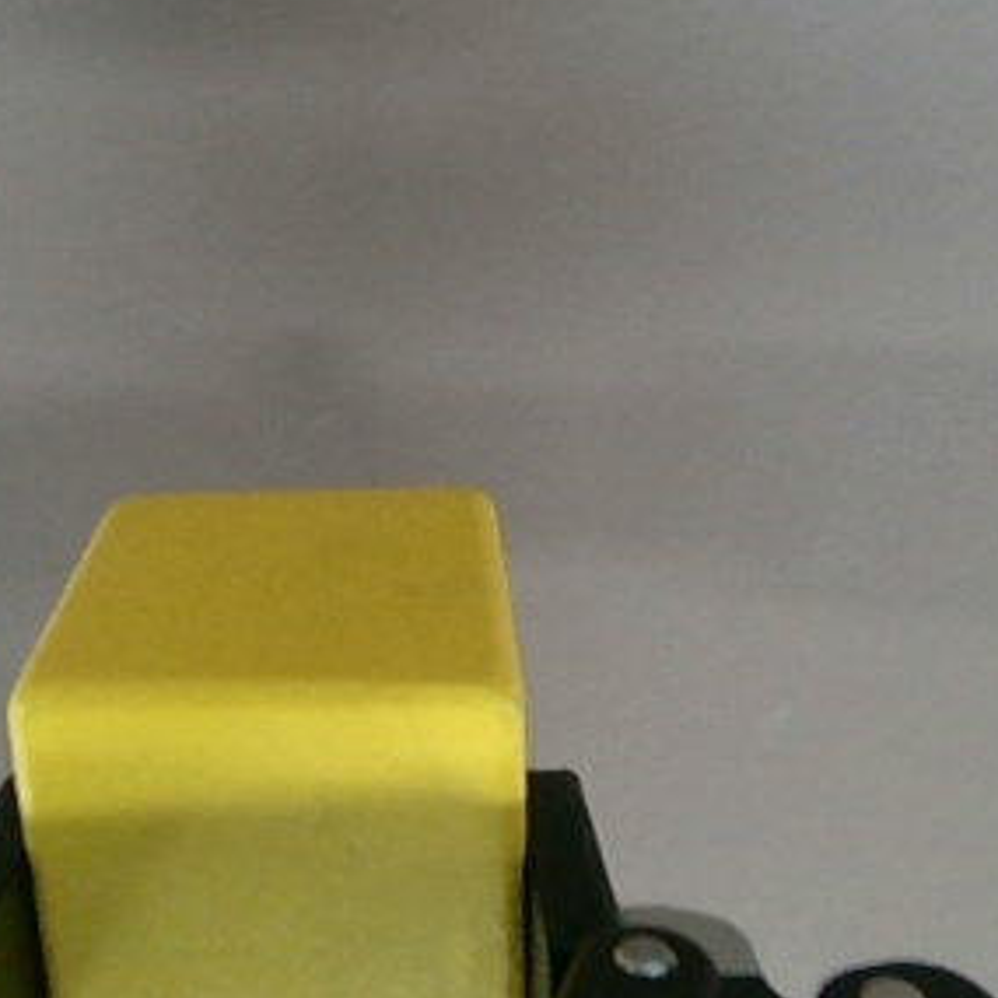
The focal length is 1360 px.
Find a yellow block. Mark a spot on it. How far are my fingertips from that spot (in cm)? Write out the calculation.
Where the fingertips would meet: at (290, 834), depth: about 16.4 cm
Yellow block: at (267, 719), depth: about 12.8 cm
Ahead = object depth - fingertip depth = 12.8 - 16.4 = -3.6 cm
Right of the fingertips: about 0.0 cm
Down from the fingertips: about -2.4 cm
Total distance = sqrt(ahead^2 + right^2 + down^2) = sqrt((-3.6)^2 + 0.0^2 + (-2.4)^2) = 4.3 cm
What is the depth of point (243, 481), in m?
0.272
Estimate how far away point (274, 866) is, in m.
0.132
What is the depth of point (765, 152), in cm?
23.7
